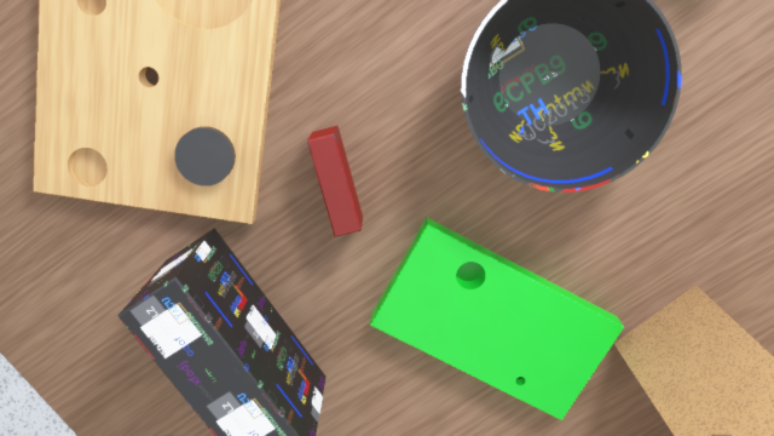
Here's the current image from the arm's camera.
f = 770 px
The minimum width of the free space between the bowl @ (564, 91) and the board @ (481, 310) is 53 mm.
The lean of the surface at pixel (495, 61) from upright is 41°.
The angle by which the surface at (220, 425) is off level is 0°.
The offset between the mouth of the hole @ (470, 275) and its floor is 13 mm.
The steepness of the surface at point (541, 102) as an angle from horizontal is 0°.
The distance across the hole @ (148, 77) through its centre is 10 mm.
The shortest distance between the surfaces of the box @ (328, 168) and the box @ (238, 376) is 57 mm.
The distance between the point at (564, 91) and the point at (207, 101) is 181 mm.
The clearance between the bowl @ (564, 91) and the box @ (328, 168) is 65 mm.
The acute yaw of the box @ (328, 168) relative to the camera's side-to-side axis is 76°.
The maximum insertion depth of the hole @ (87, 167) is 6 mm.
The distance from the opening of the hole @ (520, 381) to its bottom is 8 mm.
